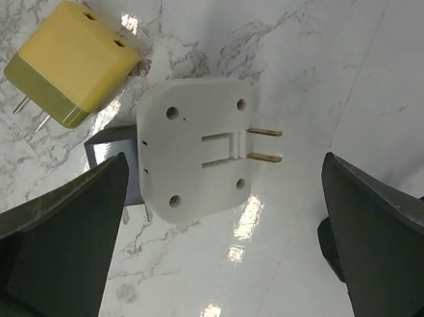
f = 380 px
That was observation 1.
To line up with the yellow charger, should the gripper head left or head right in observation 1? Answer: left
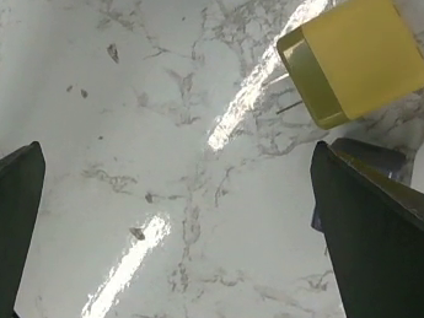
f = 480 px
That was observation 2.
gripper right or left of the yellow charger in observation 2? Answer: left
